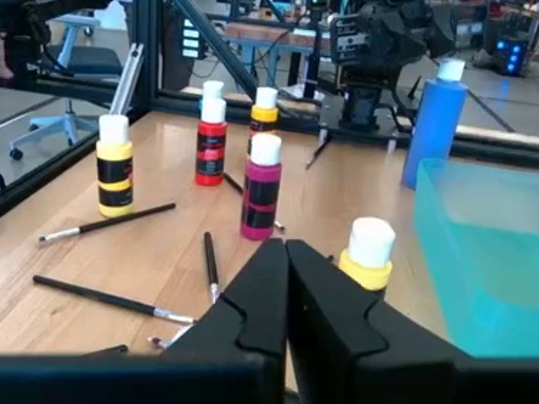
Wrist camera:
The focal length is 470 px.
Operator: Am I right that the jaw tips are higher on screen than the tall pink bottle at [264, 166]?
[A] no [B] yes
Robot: A
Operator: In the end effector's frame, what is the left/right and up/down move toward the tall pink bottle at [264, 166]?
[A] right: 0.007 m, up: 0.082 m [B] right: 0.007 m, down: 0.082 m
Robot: B
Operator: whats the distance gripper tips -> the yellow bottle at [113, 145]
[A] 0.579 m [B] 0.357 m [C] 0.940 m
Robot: B
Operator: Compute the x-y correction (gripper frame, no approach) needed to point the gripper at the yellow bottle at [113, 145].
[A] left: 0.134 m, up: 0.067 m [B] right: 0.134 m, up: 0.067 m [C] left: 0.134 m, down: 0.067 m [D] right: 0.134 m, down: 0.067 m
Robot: C
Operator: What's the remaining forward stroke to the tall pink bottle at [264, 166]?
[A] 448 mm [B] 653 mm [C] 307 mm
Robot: C
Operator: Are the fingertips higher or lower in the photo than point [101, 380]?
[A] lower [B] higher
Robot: B
